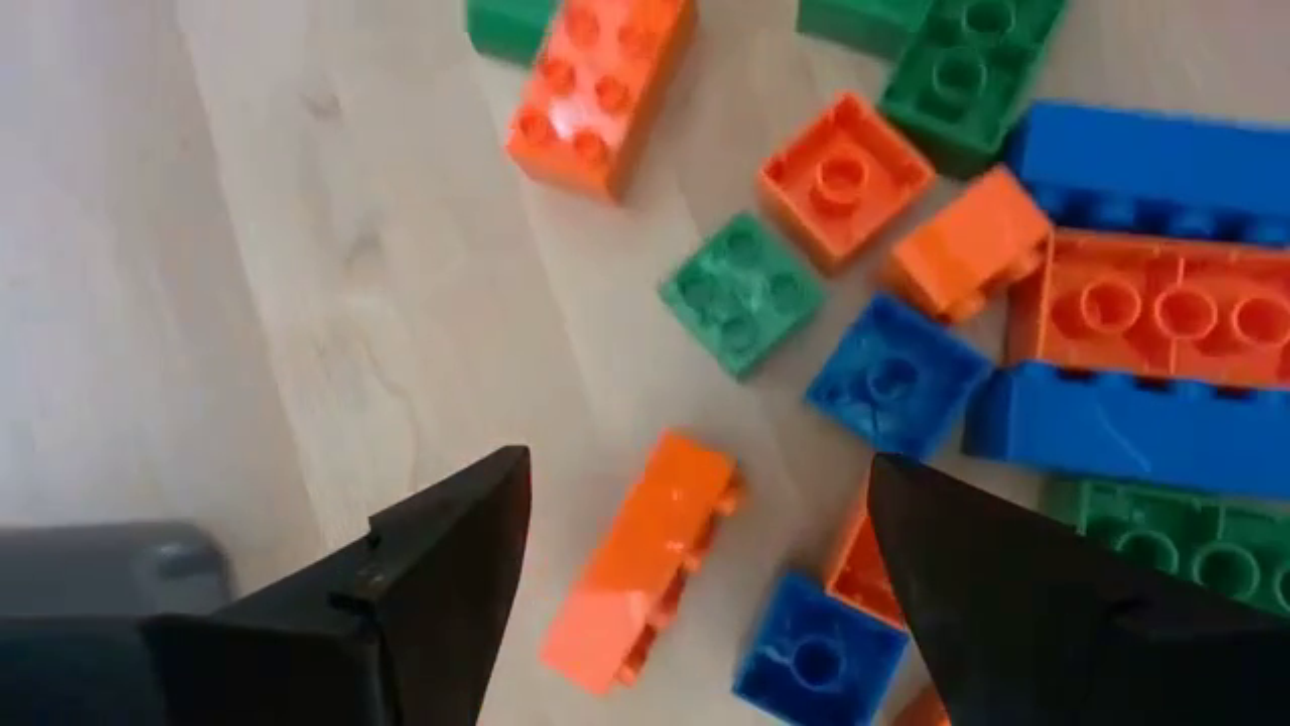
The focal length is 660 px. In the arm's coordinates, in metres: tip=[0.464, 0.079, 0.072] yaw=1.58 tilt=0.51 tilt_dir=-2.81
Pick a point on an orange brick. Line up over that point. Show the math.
Orange brick: at (641, 559)
Spot straight below the gripper: (727, 476)
Error right in the picture ~ -0.020 m
Error up in the picture ~ -0.019 m
Picture right, in the arm's axes = (cos(yaw), sin(yaw)) = (cos(1.58), sin(1.58)) = (-0.009, 1.000)
Picture up, in the arm's axes = (-sin(yaw), cos(yaw)) = (-1.000, -0.009)
Move = error right * picture right + error up * picture up = -0.020 * (-0.009, 1.000) + (-0.019) * (-1.000, -0.009) = (0.019, -0.020) m
Target = tip + move = (0.464, 0.079) + (0.019, -0.020) = (0.483, 0.059) m
Distance to move = sqrt(0.019**2 + (-0.020)**2) = 0.028 m
Lined up before moving (within 0.02 m)? 0.028 >= 0.02, so no
